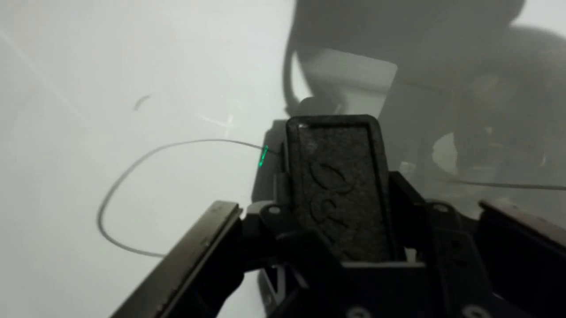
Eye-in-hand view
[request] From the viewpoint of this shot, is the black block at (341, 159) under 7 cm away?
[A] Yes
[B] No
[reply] [B]
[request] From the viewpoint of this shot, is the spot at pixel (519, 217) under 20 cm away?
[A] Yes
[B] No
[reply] [A]
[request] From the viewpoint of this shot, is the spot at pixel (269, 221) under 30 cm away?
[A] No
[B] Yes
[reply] [B]
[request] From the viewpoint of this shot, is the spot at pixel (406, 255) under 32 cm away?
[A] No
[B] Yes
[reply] [B]
